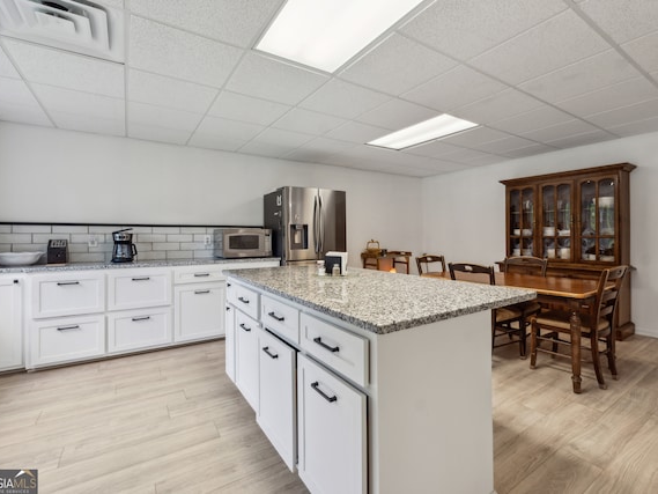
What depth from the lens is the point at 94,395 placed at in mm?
2472

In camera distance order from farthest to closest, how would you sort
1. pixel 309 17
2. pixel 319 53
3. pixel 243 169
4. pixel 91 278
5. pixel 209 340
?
pixel 243 169
pixel 209 340
pixel 91 278
pixel 319 53
pixel 309 17

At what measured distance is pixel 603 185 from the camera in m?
3.65

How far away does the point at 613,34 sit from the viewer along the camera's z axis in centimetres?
182

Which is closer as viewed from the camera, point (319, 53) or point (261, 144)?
point (319, 53)

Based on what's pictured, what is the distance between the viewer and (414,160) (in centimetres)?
478

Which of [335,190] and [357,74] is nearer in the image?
[357,74]

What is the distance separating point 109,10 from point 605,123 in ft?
13.7

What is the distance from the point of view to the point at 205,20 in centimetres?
173

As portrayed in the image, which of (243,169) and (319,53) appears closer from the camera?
(319,53)

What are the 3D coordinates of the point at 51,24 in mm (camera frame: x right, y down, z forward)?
(-1484, -1188, 1778)

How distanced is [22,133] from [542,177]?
581 cm

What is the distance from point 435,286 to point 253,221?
3.36 m

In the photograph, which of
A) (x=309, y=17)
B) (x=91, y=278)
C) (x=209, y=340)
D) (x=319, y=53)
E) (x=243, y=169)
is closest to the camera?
(x=309, y=17)

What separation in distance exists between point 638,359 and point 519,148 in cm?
262

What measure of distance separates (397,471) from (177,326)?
9.77 ft

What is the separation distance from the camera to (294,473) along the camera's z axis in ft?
5.38

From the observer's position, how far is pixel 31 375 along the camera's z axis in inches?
112

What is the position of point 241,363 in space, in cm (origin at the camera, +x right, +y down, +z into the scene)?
(-58, 77, 218)

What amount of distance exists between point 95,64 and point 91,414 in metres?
2.31

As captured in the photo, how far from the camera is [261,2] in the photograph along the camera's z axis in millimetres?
1613

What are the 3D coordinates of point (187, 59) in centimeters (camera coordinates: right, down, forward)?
(-90, -119, 210)

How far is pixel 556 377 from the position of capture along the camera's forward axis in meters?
2.59
